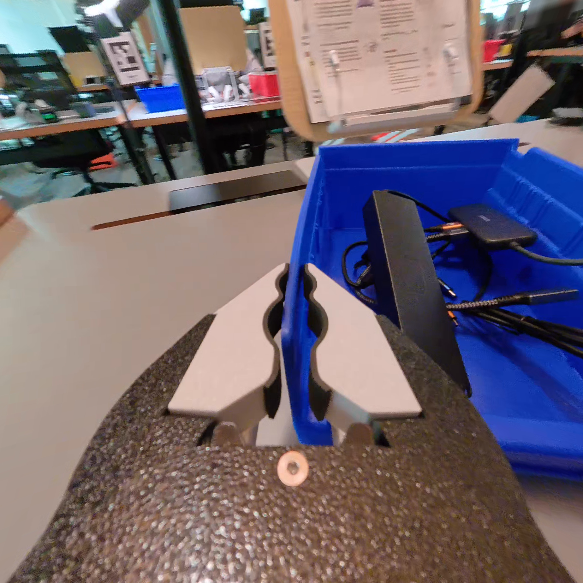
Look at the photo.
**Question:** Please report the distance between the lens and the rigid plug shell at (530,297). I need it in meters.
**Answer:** approximately 0.178 m

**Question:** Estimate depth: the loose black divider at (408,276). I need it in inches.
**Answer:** approximately 7.1 in

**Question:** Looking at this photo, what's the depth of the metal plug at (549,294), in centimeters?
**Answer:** approximately 17.5 cm

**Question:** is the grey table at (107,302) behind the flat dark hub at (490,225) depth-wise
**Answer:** yes

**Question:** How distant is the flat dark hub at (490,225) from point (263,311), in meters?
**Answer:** approximately 0.248 m

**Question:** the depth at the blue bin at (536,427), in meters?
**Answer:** approximately 0.114 m

